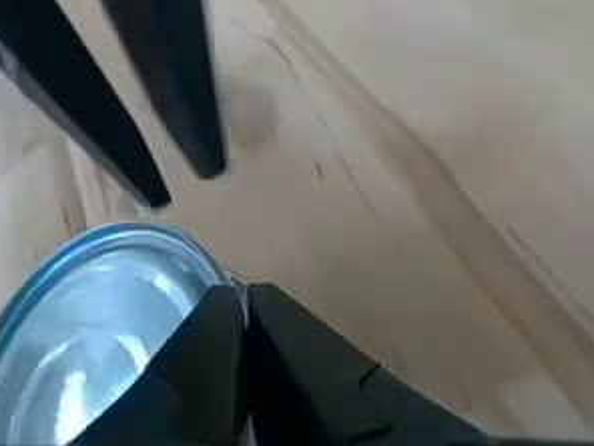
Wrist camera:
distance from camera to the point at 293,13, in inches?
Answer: Looks like 8.6in.
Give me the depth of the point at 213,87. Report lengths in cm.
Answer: It's 11.5cm away.
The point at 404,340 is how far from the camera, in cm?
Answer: Approximately 14.7cm.
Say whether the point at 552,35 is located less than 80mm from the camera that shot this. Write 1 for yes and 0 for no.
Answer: 0
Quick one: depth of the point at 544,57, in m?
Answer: 0.168m, roughly.
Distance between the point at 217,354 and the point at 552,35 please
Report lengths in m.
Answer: Roughly 0.133m.
